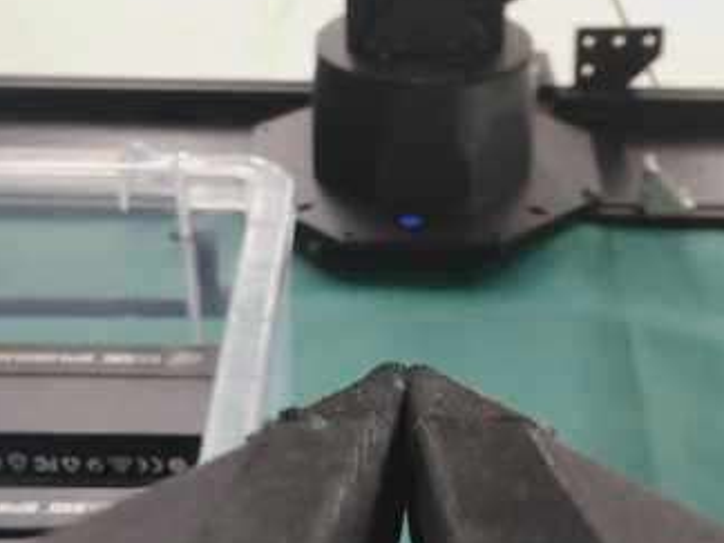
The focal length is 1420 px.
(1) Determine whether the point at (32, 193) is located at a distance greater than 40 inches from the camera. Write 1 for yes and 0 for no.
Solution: 0
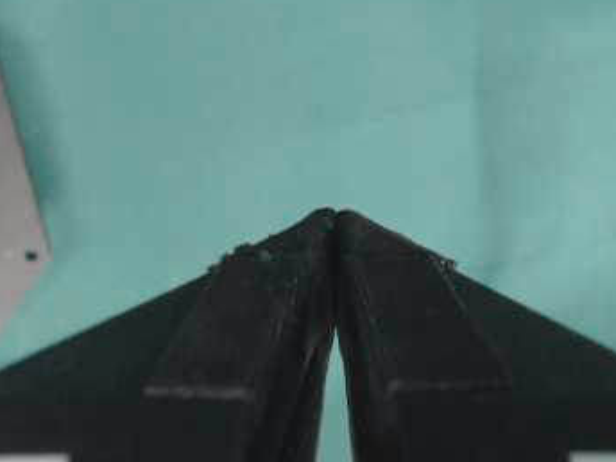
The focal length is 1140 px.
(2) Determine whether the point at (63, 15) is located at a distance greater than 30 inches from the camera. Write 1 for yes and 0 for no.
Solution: 0
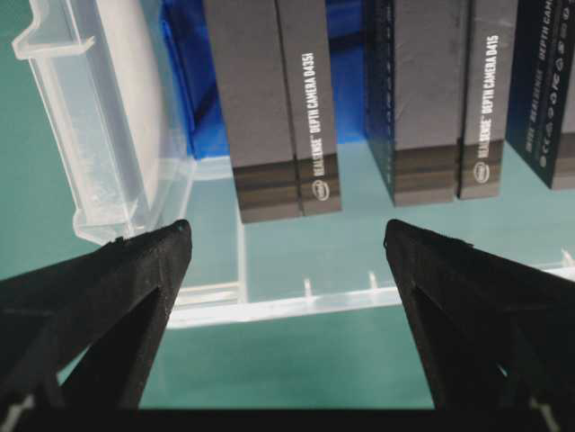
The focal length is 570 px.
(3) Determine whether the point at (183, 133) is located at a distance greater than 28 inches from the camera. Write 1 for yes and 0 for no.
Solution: 0
